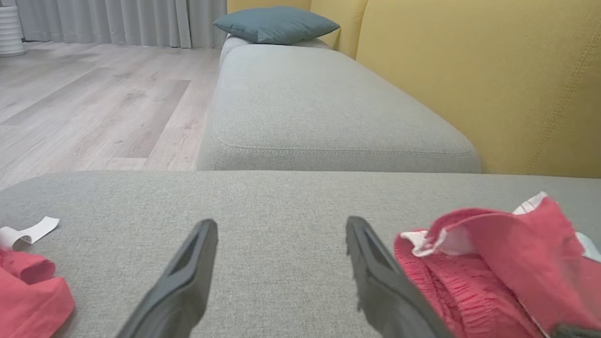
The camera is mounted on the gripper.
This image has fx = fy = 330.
Compared with the blue-green pillow at (276, 21), is the shorts at (474, 278) farther from the camera? Return JSON.
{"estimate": false}
Distance from camera: which is greater, the spot at pixel (53, 240) or the pale wood floor at (52, 106)? Return JSON.
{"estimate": "pale wood floor at (52, 106)"}
Find the depth of the spot at pixel (276, 272). Report lengths in m. Return JSON.
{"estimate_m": 0.253}
